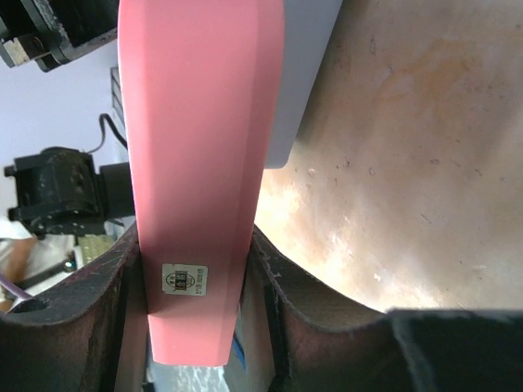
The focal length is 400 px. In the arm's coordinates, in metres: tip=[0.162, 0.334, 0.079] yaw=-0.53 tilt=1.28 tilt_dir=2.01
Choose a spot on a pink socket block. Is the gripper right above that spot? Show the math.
Pink socket block: at (200, 23)
Where the gripper would land: (344, 205)
Gap right in the picture ≈ 0.058 m (measured parallel to the ground, though from here the point appears left of the landing spot)
Gap up in the picture ≈ 0.067 m
Picture right, in the arm's axes = (cos(yaw), sin(yaw)) = (cos(-0.53), sin(-0.53)) = (0.863, -0.506)
Picture up, in the arm's axes = (-sin(yaw), cos(yaw)) = (0.506, 0.863)
Move = gap right × picture right + gap up × picture up = 0.058 × (0.863, -0.506) + 0.067 × (0.506, 0.863) = (0.084, 0.028) m
Goal = tip + move = (0.162, 0.334) + (0.084, 0.028) = (0.246, 0.362) m
Length of the move = √(0.084² + 0.028²) = 0.089 m
Lined up (within 0.02 m)? 0.089 ≥ 0.02, so no
